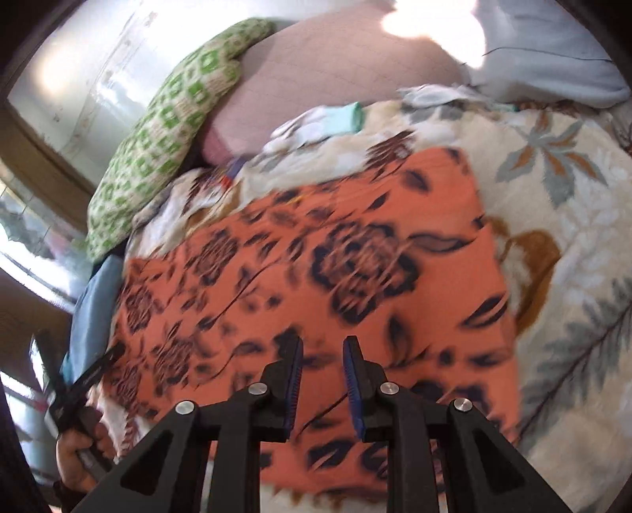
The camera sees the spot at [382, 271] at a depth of 155 mm.
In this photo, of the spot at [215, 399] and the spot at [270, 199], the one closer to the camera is the spot at [215, 399].
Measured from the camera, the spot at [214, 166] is 451 mm away.
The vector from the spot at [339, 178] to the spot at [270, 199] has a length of 82 mm.
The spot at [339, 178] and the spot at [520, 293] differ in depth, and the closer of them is the spot at [520, 293].
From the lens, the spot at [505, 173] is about 169 mm away.
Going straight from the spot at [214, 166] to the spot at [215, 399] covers 468 mm.
